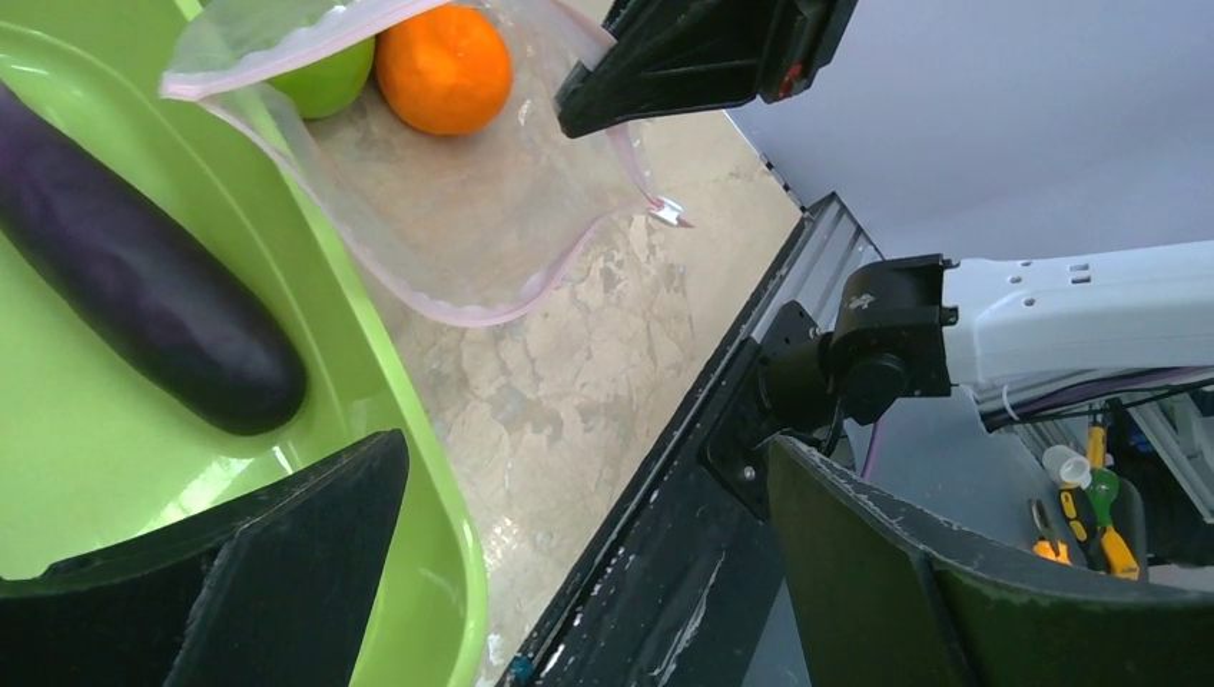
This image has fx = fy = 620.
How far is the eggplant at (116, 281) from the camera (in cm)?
22.2
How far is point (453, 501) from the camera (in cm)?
22.8
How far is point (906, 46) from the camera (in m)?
0.559
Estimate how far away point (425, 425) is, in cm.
23.3
